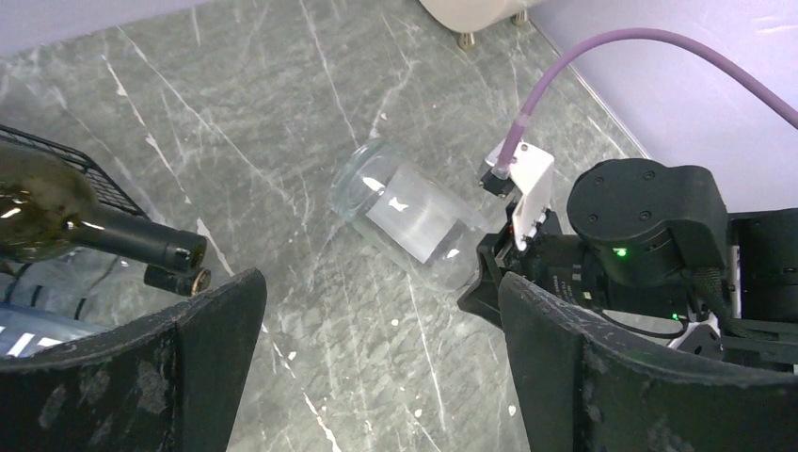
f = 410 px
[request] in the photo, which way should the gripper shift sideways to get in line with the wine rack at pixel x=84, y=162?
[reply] Left.
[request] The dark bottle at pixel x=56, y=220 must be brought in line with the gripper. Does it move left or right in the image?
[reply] Right.
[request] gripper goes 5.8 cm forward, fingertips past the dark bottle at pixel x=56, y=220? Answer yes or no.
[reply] No.
